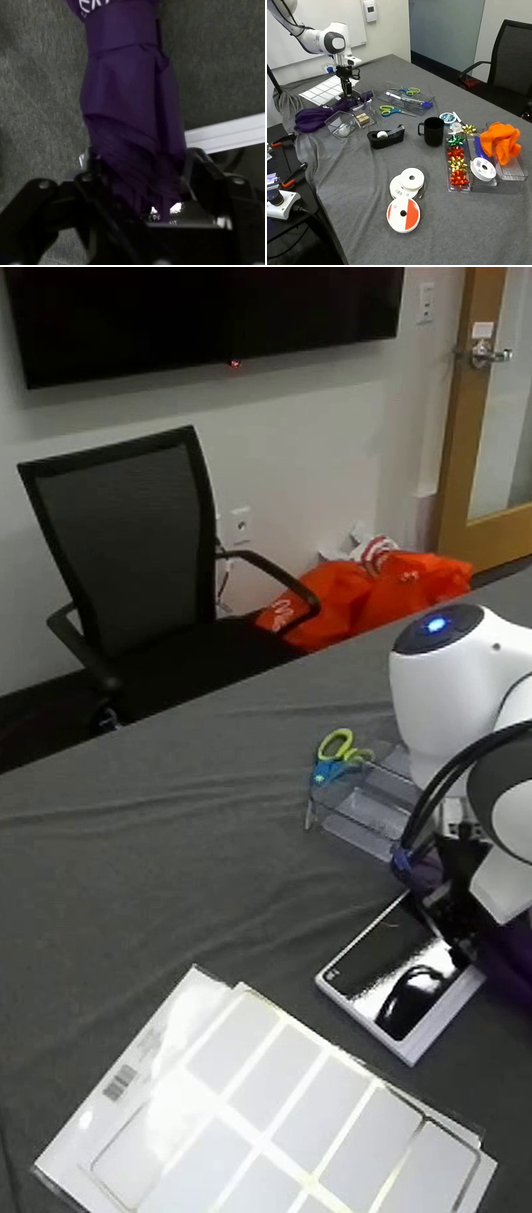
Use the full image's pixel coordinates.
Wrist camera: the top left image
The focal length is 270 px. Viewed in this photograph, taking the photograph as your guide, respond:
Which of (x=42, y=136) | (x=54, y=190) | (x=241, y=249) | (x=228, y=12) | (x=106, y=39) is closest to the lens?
(x=241, y=249)

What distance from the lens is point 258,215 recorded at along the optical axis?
0.328 ft

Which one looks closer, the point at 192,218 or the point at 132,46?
the point at 132,46

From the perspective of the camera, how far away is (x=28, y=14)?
221 mm

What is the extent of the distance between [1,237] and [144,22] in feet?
0.425

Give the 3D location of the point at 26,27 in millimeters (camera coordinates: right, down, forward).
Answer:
(-89, -89, 223)

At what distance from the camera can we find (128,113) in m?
0.151

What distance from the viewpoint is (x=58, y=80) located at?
227 mm

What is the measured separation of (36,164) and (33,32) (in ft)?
0.374

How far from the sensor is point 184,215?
0.218 meters

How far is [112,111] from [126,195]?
0.048 m

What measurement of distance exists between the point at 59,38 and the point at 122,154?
0.413ft

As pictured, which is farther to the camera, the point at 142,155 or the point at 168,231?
the point at 142,155

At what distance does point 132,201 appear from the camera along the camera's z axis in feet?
0.515

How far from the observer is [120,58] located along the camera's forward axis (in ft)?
0.497

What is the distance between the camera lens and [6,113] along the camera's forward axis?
23.5 centimetres

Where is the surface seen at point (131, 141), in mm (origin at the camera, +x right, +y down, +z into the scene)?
(-1, 5, 153)

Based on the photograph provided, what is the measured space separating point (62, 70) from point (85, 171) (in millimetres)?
125

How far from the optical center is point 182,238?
0.306 ft

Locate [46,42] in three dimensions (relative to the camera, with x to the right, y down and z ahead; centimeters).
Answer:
(-7.2, -7.6, 22.3)

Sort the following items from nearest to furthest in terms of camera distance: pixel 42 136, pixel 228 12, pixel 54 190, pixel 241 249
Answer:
1. pixel 241 249
2. pixel 54 190
3. pixel 228 12
4. pixel 42 136

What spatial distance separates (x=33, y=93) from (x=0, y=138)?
0.053 meters
